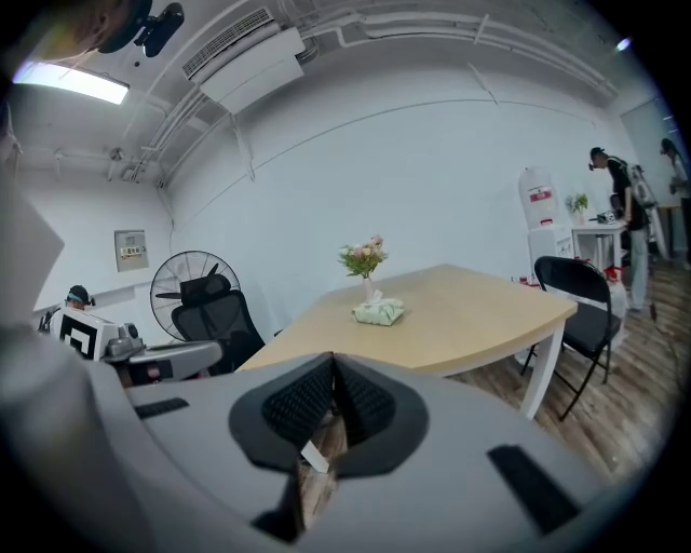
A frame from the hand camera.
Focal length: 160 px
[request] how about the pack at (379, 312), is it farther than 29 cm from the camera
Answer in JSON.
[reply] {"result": true}
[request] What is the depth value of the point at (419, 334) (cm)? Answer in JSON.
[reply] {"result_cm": 39.3}
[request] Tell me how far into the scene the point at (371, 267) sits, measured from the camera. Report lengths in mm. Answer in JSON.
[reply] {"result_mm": 722}
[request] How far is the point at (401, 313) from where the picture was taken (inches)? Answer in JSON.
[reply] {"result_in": 20.2}
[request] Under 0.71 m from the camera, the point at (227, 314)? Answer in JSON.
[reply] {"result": false}
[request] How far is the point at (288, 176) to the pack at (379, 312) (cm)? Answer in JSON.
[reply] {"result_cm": 143.9}
